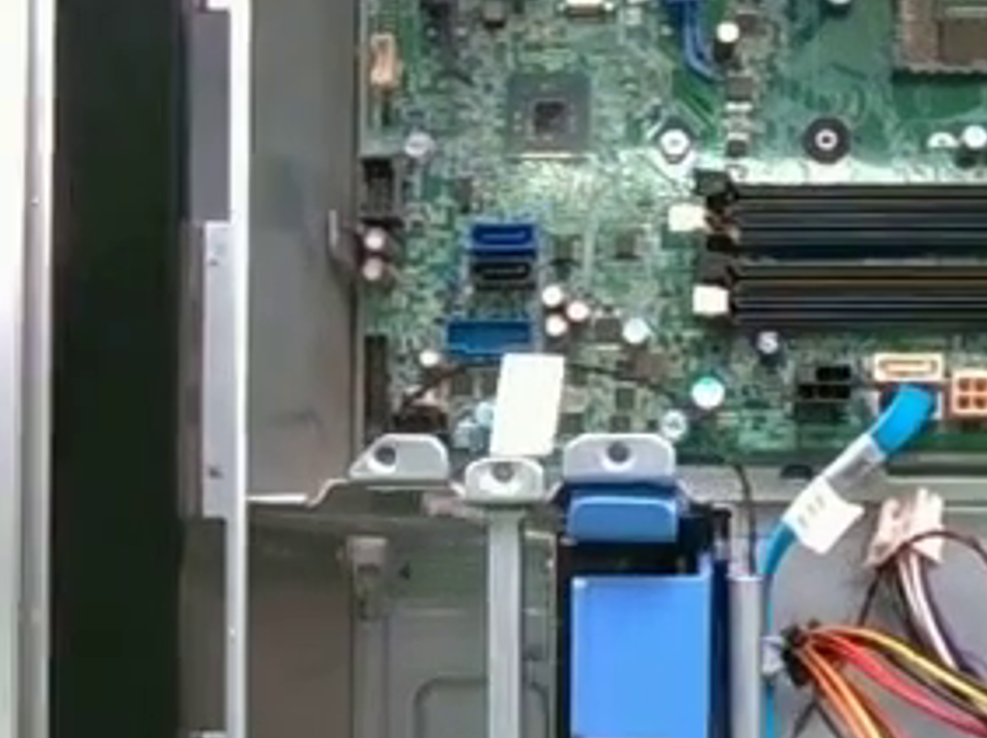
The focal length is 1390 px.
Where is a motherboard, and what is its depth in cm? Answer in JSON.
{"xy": [747, 127], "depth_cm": 35.7}
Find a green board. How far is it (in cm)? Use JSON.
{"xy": [544, 106], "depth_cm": 35.7}
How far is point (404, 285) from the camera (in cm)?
35.8
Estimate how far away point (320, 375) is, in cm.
33.3
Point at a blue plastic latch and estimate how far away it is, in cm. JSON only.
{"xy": [638, 624], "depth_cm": 21.5}
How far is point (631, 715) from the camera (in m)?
0.21
